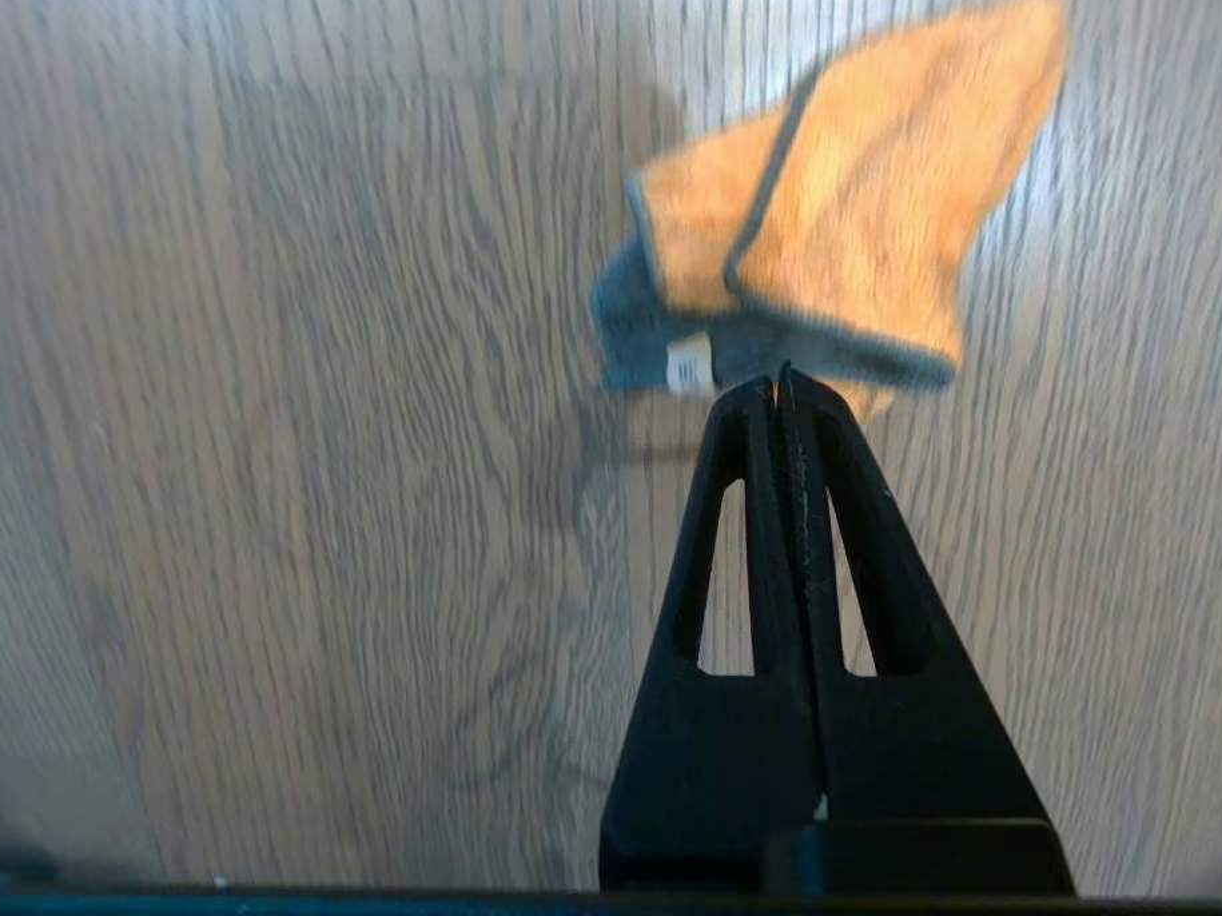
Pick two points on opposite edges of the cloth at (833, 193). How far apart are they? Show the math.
Real size ≈ 10.3 cm
Edges: (690, 143), (973, 242)
Size in the image = sqrt((973 - 690)^2 + (242 - 143)^2) = 300 px
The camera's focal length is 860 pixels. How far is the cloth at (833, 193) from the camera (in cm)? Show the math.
Distance from the camera = focal length * real size / size in the image = 860 * 10.3 / 300 = 29.5 cm
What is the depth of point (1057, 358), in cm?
33.8
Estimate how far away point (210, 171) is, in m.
0.318
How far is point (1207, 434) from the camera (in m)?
0.348
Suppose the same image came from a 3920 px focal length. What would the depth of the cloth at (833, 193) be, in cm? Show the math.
Distance from the camera = focal length * real size / size in the image = 3920 * 10.3 / 300 = 134.6 cm
